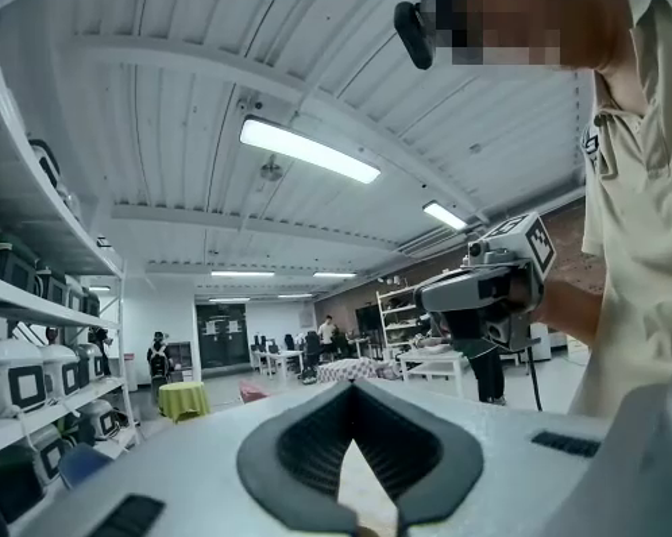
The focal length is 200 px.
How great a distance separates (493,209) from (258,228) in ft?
13.668

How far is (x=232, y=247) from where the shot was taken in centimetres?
357.5

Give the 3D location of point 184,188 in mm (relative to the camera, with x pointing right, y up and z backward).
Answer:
(-1724, 924, -1968)

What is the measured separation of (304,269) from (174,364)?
389.9 centimetres

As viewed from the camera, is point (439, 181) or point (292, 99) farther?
point (439, 181)

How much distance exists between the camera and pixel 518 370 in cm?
233.8

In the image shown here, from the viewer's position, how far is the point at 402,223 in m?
3.630

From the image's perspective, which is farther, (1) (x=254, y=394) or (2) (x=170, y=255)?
(2) (x=170, y=255)

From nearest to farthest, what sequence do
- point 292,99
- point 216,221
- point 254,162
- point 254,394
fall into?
point 292,99, point 254,394, point 254,162, point 216,221

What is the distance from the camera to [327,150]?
1.448 m

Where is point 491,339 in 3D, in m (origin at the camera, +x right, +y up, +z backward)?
(0.198, -0.089, -0.210)

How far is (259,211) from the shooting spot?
8.903ft

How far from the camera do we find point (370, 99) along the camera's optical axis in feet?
4.515

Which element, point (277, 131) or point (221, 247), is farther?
point (221, 247)

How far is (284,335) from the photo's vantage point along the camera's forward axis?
5.048m

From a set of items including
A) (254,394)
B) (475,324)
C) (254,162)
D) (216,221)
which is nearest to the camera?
(475,324)

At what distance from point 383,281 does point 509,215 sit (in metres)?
3.099

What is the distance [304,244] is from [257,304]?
7.327ft

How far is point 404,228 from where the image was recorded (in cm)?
383.8

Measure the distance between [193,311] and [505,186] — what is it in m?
6.957

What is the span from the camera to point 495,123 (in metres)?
1.491

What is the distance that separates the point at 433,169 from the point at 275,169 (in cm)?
172.0

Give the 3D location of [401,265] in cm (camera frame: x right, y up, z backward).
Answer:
(160.0, 9.1, -483.5)
